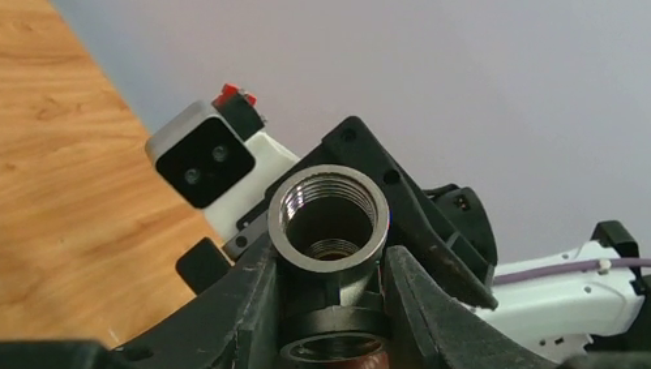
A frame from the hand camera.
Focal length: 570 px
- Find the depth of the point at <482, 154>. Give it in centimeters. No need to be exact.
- ~78 centimeters
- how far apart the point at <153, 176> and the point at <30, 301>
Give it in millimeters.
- ~287 millimeters
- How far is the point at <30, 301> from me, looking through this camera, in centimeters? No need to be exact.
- ~48 centimeters
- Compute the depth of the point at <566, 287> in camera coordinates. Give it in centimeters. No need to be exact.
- ~41 centimeters
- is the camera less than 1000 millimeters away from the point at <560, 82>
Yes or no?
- yes
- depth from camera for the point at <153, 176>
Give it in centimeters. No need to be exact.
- ~74 centimeters
